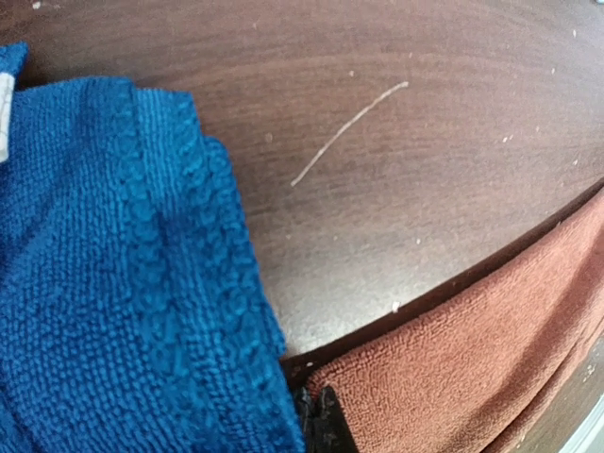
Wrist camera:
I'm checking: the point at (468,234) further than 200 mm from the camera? Nope
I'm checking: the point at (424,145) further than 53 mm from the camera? Yep
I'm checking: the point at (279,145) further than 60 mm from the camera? Yep
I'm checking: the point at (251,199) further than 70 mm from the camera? Yep
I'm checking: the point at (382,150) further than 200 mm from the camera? Nope
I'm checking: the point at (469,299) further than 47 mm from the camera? Yep
